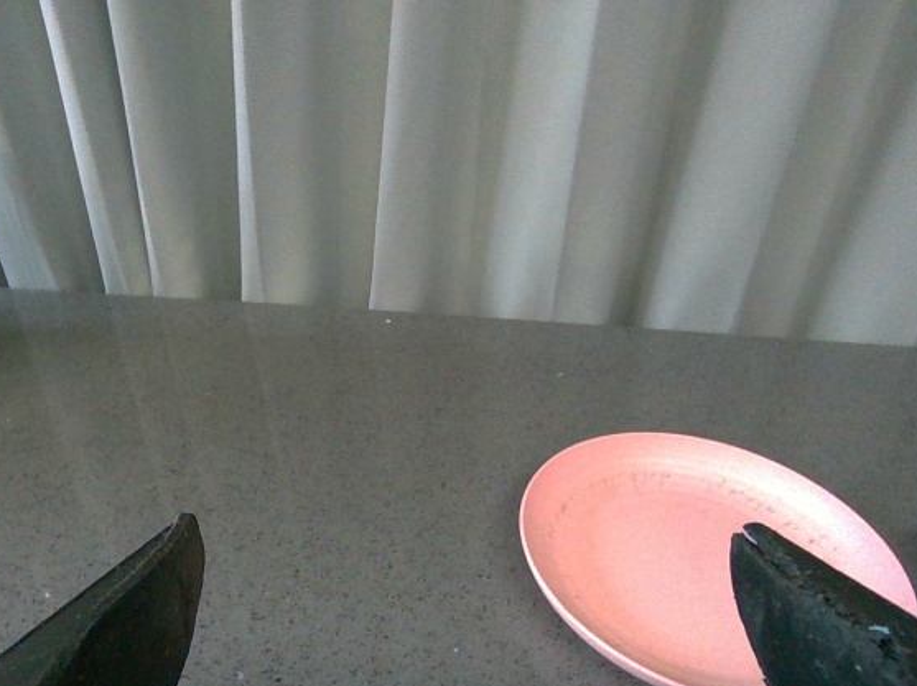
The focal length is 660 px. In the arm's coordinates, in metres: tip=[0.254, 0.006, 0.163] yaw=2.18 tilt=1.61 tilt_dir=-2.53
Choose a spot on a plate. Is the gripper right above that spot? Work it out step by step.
Plate: pixel (647, 551)
Going straight down, the gripper lands: below the image
Gap right in the image ≈ 0.157 m
Gap up in the image ≈ 0.250 m
Image right, in the arm's axes = (cos(yaw), sin(yaw)) = (cos(2.18), sin(2.18)) = (-0.572, 0.820)
Image up, in the arm's axes = (-sin(yaw), cos(yaw)) = (-0.820, -0.572)
Move = gap right · image right + gap up · image up = 0.157 · (-0.572, 0.820) + 0.250 · (-0.820, -0.572) = (-0.295, -0.014) m
Goal = tip + move = (0.254, 0.006) + (-0.295, -0.014) = (-0.041, -0.008) m
Distance to move = √((-0.295)² + (-0.014)²) = 0.295 m
Lined up (within 0.02 m)? 0.295 ≥ 0.02, so no
